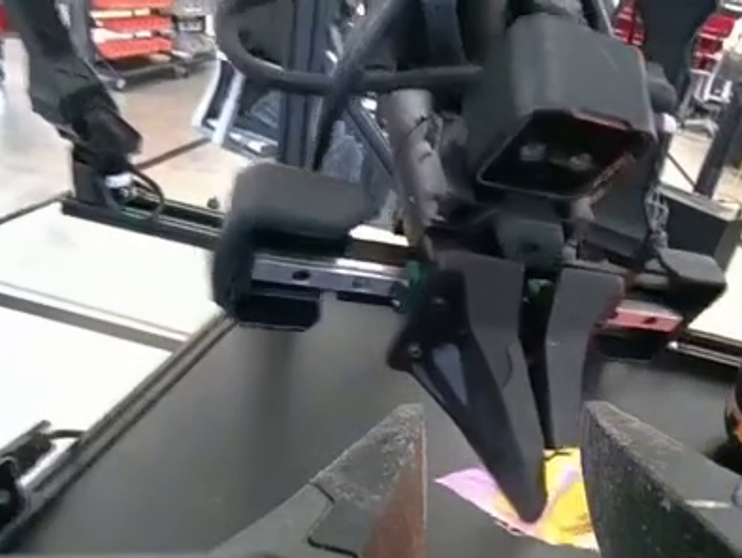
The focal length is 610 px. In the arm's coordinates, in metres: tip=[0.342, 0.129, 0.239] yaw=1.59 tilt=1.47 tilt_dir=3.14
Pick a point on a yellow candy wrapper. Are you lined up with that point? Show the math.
Yellow candy wrapper: pixel (562, 528)
Where the gripper would land, going straight down: below the image
Offset right in the image ≈ 0.036 m
Offset up in the image ≈ 0.044 m
Image right, in the arm's axes = (cos(yaw), sin(yaw)) = (cos(1.59), sin(1.59)) = (-0.019, 1.000)
Image up, in the arm's axes = (-sin(yaw), cos(yaw)) = (-1.000, -0.019)
Move = offset right × image right + offset up × image up = 0.036 × (-0.019, 1.000) + 0.044 × (-1.000, -0.019) = (-0.045, 0.035) m
Target = tip + move = (0.342, 0.129) + (-0.045, 0.035) = (0.297, 0.164) m
Distance to move = √((-0.045)² + 0.035²) = 0.057 m
Lined up (within 0.02 m)? 0.057 ≥ 0.02, so no
